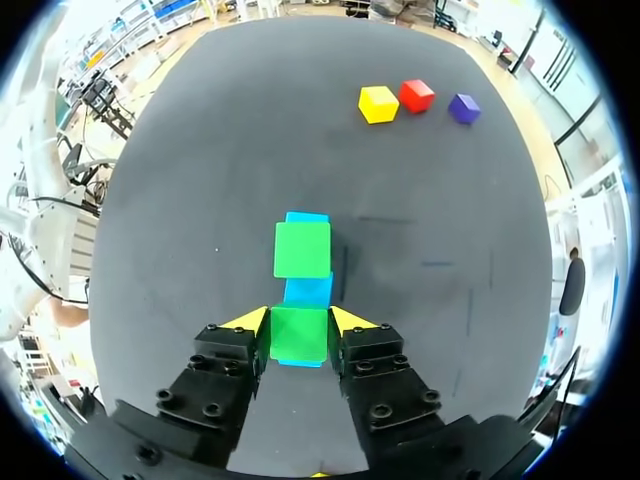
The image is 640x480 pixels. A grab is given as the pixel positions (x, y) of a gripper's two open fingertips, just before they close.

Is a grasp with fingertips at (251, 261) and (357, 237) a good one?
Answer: Yes

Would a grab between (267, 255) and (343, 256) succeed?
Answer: Yes

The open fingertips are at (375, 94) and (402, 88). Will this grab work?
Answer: No

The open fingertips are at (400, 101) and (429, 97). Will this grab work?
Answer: Yes

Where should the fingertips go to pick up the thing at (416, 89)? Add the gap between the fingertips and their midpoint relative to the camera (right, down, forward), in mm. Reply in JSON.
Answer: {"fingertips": [[398, 84], [427, 116]], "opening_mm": 60, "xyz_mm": [128, -162, 196]}

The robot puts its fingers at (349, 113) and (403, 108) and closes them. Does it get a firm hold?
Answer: Yes

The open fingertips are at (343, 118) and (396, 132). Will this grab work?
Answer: No

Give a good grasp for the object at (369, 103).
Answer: [[351, 103], [400, 116]]

